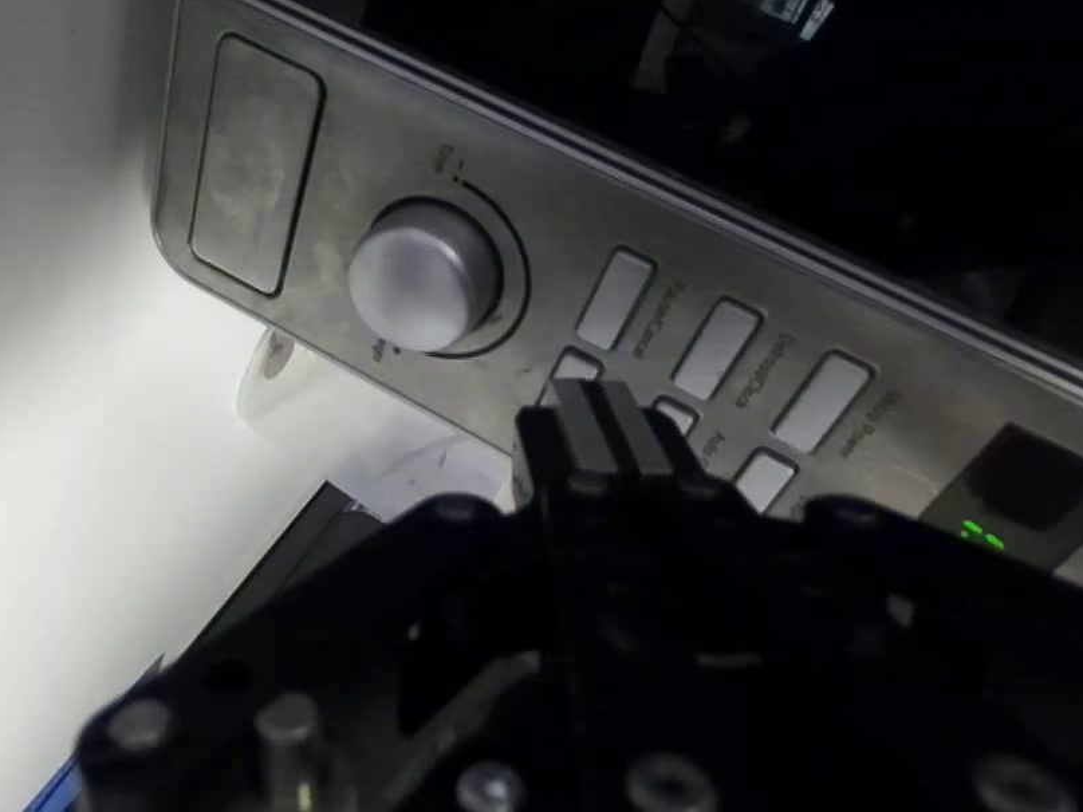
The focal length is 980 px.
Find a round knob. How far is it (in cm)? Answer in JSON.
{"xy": [422, 278], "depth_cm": 20.7}
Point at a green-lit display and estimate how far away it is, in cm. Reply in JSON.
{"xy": [1031, 496], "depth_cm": 17.8}
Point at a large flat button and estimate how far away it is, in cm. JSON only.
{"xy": [255, 168], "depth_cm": 22.6}
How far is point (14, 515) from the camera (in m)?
0.307
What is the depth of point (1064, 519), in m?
0.178
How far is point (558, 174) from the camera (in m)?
0.192
